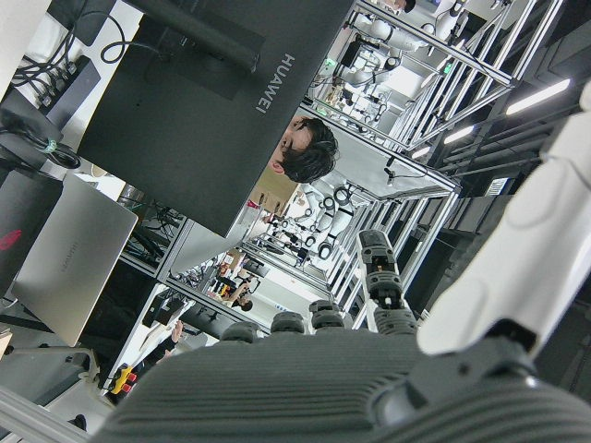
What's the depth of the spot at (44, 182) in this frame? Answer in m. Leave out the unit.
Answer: 0.809
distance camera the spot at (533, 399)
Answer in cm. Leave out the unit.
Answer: 7.3
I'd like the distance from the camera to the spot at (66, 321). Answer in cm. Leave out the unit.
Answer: 90.4
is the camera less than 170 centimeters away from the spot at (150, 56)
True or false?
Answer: true
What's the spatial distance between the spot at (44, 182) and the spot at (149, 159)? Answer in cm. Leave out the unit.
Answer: 23.9
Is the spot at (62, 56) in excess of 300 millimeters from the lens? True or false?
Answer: true
